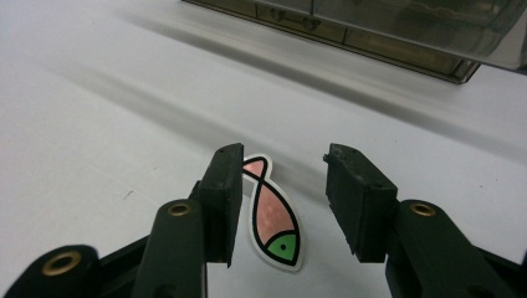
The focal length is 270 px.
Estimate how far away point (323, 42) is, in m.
0.198
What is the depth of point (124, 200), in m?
0.142
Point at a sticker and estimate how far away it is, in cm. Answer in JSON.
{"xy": [277, 232], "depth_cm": 12.7}
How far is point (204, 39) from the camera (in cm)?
21.0
